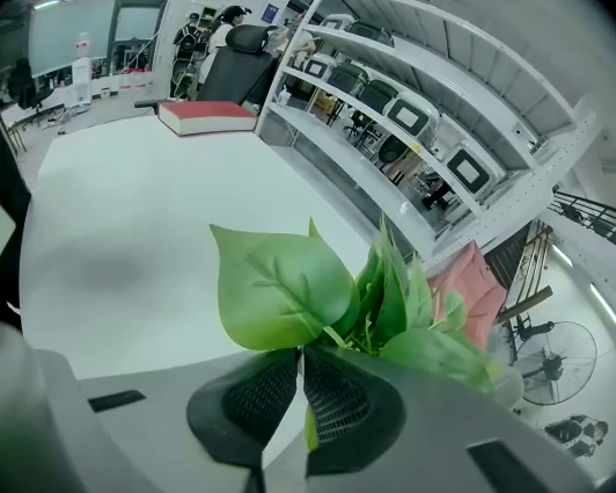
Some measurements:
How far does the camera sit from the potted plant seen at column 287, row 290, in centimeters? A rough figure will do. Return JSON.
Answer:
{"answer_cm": 10}
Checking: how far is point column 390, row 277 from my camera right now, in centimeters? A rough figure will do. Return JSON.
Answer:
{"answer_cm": 11}
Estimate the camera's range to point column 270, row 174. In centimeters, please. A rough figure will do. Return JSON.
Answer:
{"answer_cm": 42}
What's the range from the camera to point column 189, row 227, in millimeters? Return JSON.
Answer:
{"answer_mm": 238}
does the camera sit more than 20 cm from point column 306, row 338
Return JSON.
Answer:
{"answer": false}
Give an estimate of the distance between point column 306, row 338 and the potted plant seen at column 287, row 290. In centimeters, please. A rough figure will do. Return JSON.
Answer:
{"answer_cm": 3}
